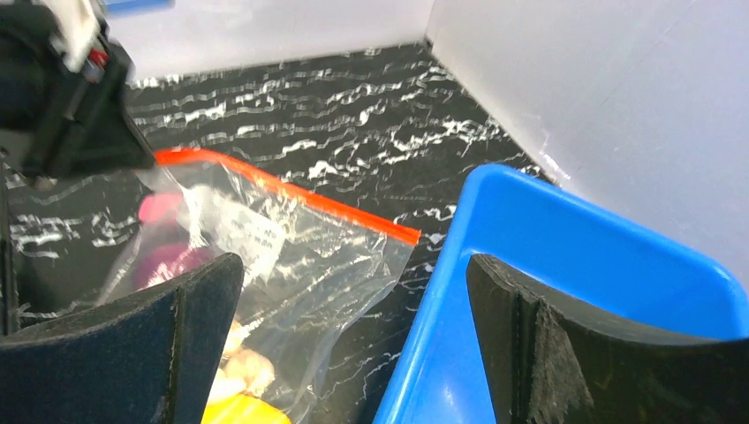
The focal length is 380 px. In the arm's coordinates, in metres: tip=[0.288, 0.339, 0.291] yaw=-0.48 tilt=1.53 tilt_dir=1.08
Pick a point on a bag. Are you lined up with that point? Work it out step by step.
Bag: at (323, 252)
Going straight down, the gripper lands at: (309, 407)
Gap right in the image: about 0.004 m
Gap up in the image: about 0.172 m
Image right, in the arm's axes = (cos(yaw), sin(yaw)) = (cos(-0.48), sin(-0.48)) = (0.887, -0.462)
Image up, in the arm's axes = (-sin(yaw), cos(yaw)) = (0.462, 0.887)
Move = gap right * image right + gap up * image up = 0.004 * (0.887, -0.462) + 0.172 * (0.462, 0.887) = (0.083, 0.151) m
Target = tip + move = (0.288, 0.339) + (0.083, 0.151) = (0.371, 0.490) m
Distance to move = sqrt(0.083^2 + 0.151^2) = 0.172 m
Lined up (within 0.02 m)? 0.172 >= 0.02, so no
